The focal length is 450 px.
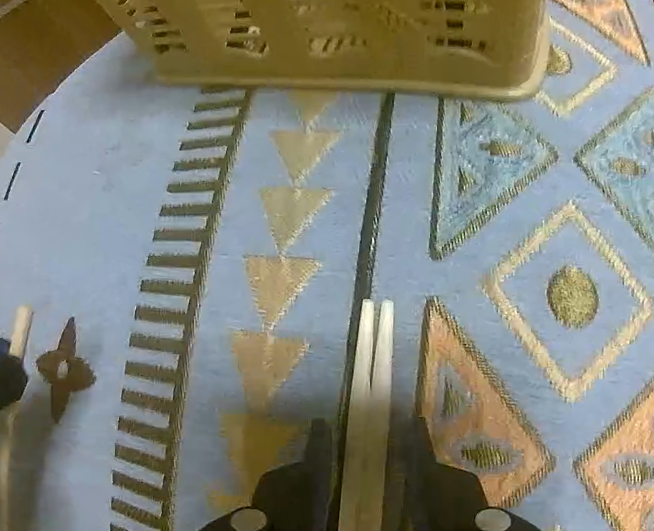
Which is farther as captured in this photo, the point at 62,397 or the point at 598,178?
the point at 62,397

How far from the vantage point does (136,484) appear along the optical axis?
0.139 metres

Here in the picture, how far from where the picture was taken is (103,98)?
0.226m

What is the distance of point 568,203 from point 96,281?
0.185m

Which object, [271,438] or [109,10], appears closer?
[271,438]

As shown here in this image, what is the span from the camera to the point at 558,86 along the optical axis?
149 mm

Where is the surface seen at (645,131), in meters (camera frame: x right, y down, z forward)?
(0.116, -0.055, 0.133)

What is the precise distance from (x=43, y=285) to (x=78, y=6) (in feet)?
1.230

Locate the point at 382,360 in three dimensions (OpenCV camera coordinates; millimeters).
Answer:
(17, 28, 131)

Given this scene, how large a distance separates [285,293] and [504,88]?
0.108 m

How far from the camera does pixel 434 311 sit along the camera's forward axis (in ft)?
0.434

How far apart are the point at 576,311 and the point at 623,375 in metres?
0.025

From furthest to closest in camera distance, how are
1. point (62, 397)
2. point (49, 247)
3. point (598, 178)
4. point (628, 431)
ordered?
point (49, 247) > point (62, 397) > point (598, 178) > point (628, 431)

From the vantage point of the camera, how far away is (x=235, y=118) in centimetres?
18.5

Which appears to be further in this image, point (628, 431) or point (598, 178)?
point (598, 178)

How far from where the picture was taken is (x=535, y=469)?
0.354ft

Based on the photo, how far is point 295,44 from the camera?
0.157m

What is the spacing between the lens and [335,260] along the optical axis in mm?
147

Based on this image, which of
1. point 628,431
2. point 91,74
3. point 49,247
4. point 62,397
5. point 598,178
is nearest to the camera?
point 628,431

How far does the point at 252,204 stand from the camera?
0.165 m

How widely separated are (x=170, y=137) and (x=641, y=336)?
0.202m

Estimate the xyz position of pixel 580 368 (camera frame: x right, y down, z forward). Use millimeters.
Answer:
(74, 28, 114)

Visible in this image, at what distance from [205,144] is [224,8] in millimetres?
60
